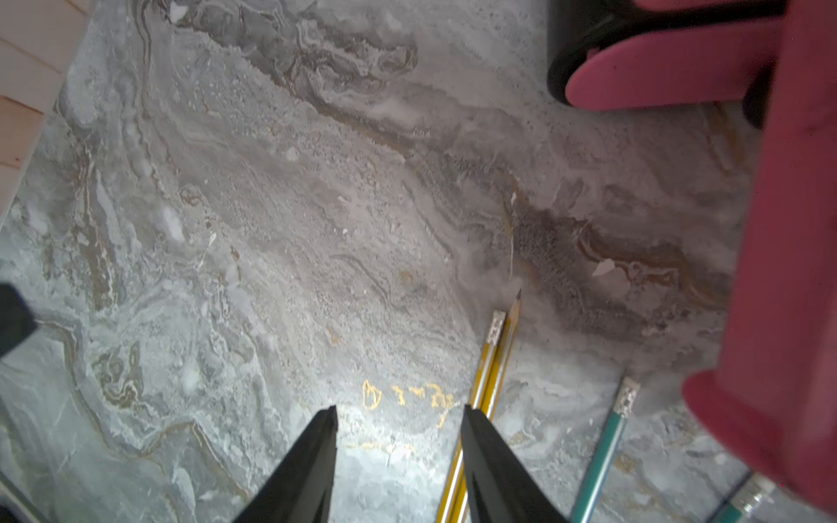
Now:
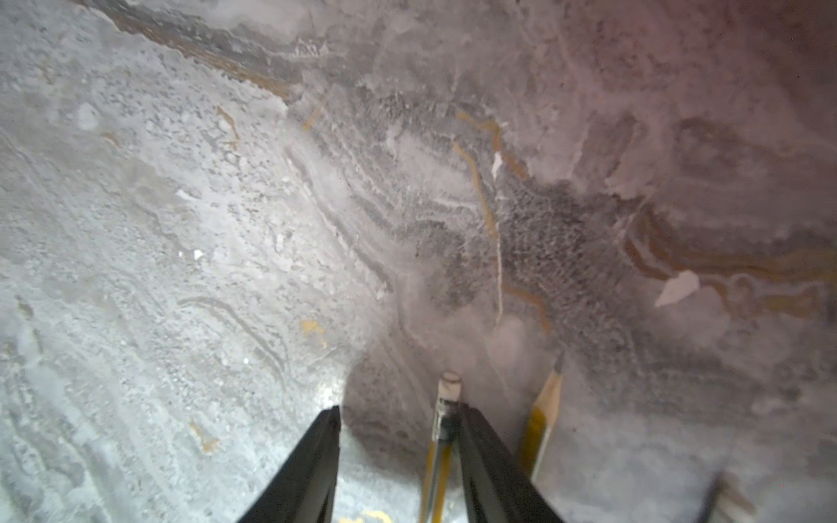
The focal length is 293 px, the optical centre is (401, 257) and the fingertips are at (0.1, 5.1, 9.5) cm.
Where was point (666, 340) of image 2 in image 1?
[598, 293]
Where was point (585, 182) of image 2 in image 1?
[558, 210]
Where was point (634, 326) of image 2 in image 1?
[581, 285]
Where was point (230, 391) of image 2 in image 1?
[353, 308]
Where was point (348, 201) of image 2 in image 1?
[433, 209]
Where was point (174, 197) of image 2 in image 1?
[335, 200]
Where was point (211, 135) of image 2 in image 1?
[361, 170]
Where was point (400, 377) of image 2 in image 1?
[453, 306]
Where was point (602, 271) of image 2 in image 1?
[565, 255]
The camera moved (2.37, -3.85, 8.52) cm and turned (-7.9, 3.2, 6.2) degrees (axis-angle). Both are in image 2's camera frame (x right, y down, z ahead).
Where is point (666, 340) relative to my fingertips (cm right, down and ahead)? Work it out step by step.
In image 1: (598, 293)
Lens distortion: small
With the camera's turn undone = (598, 293) rotated by (7.9, -3.2, -6.2) degrees = (575, 232)
Shift in y = 232 - 340 = -108 px
Pixels from centre = 232 - 257 = -25 px
Depth = (focal length × move down - pixels from centre × move ahead) / shift = (293 × (-3.85) - (-25) × 8.52) / (-108) = (-1128.05 - (-213)) / (-108) = -915.05 / (-108) = 8.5 cm
Right of the camera ≈ 7.7 cm
Down from the camera ≈ 2.2 cm
From the fingertips = (right, down, depth) - fingertips = (7.7, 2.2, 8.5) - (0.1, 5.1, 9.5) = (7.6, -2.9, -1.0) cm
Between the fingers? no
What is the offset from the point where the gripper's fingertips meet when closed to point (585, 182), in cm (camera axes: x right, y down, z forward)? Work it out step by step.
In image 1: (558, 210)
Lens distortion: small
With the camera's turn undone = (558, 210) rotated by (7.9, -3.2, -6.2) degrees = (535, 153)
Shift in x = 535 - 585 = -50 px
Pixels from centre = 535 - 401 = 134 px
Depth = (focal length × move right - pixels from centre × move ahead) / shift = (293 × 2.37 - 134 × 8.52) / (-50) = (694.41 - 1141.68) / (-50) = -447.27 / (-50) = 8.9 cm
Right of the camera ≈ 5.6 cm
Down from the camera ≈ -2.1 cm
From the fingertips = (right, down, depth) - fingertips = (5.6, -2.1, 8.9) - (0.1, 5.1, 9.5) = (5.5, -7.2, -0.6) cm
Between the fingers? no
